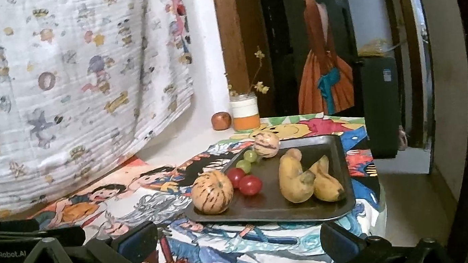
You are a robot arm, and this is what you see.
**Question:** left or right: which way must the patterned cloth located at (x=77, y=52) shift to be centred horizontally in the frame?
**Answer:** Right.

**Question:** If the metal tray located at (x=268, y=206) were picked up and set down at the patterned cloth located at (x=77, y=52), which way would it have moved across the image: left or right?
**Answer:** Left.

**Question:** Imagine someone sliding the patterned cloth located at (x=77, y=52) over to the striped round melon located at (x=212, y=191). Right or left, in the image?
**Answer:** Right.

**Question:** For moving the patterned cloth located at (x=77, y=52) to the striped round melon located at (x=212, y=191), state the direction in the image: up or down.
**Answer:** Down.

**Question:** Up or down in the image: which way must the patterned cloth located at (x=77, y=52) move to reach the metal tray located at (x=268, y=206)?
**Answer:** Down.

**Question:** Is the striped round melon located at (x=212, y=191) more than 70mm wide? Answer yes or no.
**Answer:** No.

